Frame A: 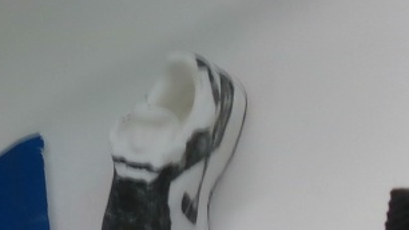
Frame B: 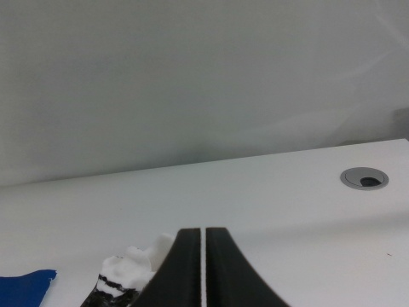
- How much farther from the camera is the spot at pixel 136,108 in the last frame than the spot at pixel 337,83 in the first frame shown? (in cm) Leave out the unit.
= 20.3
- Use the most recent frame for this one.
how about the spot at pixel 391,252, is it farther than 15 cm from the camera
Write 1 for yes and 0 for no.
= 1
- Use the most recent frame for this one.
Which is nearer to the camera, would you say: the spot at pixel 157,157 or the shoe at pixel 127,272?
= shoe at pixel 127,272
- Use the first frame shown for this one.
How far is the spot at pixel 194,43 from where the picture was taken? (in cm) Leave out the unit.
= 40.8
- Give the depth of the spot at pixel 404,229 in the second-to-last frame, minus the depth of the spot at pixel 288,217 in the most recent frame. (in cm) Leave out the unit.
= -31.7
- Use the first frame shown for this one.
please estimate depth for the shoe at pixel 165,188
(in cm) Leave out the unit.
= 30.6
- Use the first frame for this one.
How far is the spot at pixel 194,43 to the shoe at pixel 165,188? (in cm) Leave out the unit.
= 13.3
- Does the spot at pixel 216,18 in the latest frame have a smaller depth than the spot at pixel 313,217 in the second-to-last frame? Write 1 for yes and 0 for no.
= 0
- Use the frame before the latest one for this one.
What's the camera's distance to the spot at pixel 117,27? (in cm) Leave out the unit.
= 44.0
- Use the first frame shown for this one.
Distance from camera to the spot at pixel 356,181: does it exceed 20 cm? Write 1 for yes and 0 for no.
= 1
